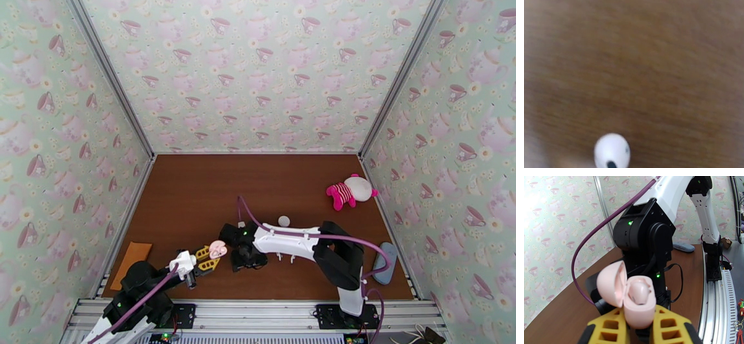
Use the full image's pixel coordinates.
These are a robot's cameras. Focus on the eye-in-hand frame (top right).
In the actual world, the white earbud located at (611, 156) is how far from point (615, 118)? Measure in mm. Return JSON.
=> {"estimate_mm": 15}
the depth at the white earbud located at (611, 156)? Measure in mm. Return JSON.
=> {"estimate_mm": 81}
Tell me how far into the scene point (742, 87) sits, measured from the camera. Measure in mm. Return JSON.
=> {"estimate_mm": 80}
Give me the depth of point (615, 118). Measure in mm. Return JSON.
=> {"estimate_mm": 87}
